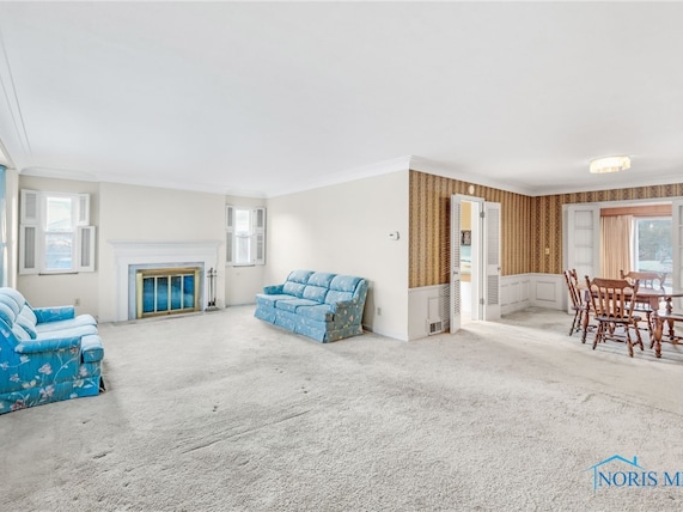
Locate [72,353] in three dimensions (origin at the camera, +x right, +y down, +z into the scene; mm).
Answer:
(-2344, 850, 3117)

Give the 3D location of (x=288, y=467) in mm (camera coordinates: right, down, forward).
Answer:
(-321, 1286, 2195)

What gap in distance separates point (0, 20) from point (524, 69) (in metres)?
3.20

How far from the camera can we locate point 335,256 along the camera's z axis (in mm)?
6245

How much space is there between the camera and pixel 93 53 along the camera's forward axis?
231 centimetres

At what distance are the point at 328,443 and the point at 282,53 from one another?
259 cm

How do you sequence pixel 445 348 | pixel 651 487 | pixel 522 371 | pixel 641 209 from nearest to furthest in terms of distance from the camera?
pixel 651 487, pixel 522 371, pixel 445 348, pixel 641 209

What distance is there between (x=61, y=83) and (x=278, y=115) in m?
1.68

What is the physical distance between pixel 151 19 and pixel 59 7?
1.45 ft

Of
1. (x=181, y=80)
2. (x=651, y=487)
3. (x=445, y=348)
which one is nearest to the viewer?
(x=651, y=487)

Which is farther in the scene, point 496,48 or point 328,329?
point 328,329

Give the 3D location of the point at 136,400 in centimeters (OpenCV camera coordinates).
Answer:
(-177, 125, 311)

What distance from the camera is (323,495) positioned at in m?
1.95

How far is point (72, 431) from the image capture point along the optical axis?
259 centimetres

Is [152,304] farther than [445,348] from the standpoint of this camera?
Yes

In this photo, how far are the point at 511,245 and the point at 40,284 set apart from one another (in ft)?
27.4

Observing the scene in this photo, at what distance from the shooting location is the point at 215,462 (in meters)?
2.23

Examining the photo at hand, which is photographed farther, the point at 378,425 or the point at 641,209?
the point at 641,209

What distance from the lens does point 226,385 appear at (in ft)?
11.3

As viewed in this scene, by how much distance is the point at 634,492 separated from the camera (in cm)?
203

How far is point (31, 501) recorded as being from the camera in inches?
74.0

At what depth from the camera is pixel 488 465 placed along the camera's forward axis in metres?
2.22

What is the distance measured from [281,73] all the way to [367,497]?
2732 mm
